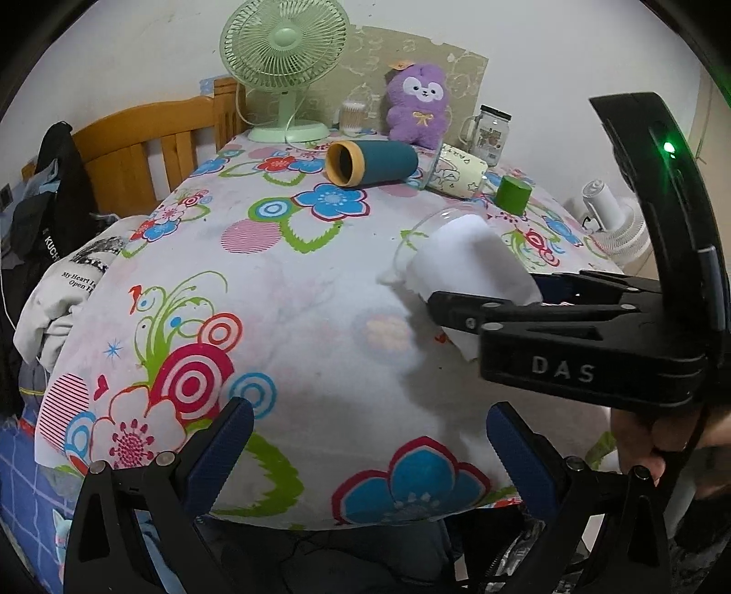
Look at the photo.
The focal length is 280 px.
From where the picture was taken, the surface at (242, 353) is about 15 centimetres away.
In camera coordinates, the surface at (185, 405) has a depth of 12 centimetres.
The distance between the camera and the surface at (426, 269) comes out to 16 centimetres.
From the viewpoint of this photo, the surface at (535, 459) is 7 centimetres away.
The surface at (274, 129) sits 44 centimetres from the camera.
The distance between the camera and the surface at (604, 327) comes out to 7 centimetres.
